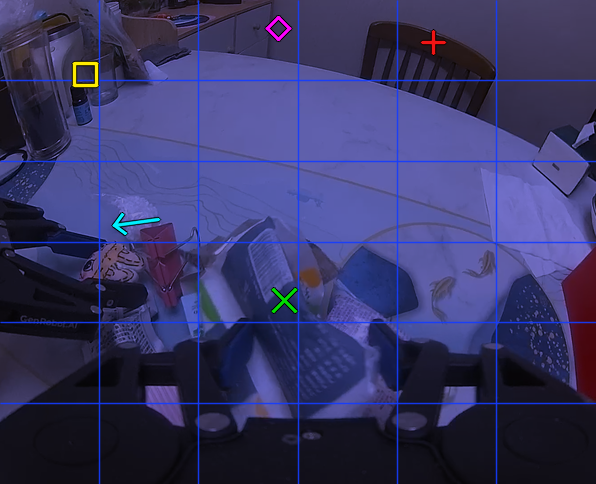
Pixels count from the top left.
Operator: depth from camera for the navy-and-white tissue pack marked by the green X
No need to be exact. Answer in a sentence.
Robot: From the lens, the navy-and-white tissue pack marked by the green X is about 0.13 m away.
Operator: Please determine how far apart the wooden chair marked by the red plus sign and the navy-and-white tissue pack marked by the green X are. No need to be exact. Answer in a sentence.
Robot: In the real scene, the wooden chair marked by the red plus sign and the navy-and-white tissue pack marked by the green X are separated by 1.13 m, point to point.
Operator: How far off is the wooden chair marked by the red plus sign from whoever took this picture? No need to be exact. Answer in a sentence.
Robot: The range from the camera to the wooden chair marked by the red plus sign is 0.90 m.
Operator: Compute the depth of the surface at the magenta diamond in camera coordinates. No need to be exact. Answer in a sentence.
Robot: Looking through the camera, the surface at the magenta diamond is about 1.06 m away.
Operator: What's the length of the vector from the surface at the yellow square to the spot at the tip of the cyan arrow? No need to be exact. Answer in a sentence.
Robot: The surface at the yellow square and the spot at the tip of the cyan arrow sit about 0.30 m from each other.
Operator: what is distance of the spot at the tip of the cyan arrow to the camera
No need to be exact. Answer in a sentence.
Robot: By my estimate, the spot at the tip of the cyan arrow is 0.28 m from the camera.
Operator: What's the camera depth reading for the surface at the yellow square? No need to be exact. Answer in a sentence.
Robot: The z-distance from the camera to the surface at the yellow square is 0.38 m.
